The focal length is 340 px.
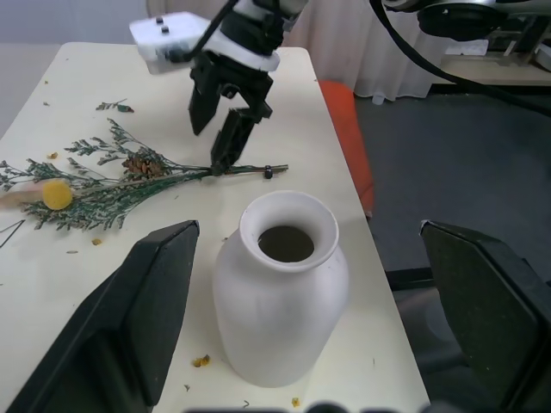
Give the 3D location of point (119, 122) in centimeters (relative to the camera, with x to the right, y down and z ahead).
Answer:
(-20.0, -10.8, 43.2)

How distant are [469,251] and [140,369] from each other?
7.6 cm

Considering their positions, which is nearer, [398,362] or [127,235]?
[398,362]

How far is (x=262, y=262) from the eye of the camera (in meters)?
0.15

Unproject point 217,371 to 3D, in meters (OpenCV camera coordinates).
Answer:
(-0.042, 0.118, 0.242)

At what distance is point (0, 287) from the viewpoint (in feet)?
0.90

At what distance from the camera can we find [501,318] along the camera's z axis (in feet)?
0.22

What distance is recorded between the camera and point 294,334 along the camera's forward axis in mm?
174

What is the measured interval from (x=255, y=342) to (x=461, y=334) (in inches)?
4.70

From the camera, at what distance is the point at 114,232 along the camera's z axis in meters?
0.32

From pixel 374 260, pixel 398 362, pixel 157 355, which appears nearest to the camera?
pixel 157 355

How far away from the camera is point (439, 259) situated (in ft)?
0.31

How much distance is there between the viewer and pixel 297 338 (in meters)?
0.18

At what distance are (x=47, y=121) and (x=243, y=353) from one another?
400 millimetres

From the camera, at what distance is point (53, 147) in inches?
15.44

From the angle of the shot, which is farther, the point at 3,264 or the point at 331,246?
the point at 3,264

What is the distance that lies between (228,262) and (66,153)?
31.4 cm

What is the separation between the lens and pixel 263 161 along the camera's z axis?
0.40 m

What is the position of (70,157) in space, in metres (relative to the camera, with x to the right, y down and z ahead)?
(-0.232, -0.055, 0.380)

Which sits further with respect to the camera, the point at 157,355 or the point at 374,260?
the point at 374,260

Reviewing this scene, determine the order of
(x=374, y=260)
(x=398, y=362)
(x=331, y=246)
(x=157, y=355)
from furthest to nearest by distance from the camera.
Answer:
(x=374, y=260)
(x=398, y=362)
(x=331, y=246)
(x=157, y=355)

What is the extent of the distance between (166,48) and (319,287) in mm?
200

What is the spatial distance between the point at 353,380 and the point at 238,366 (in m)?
0.09
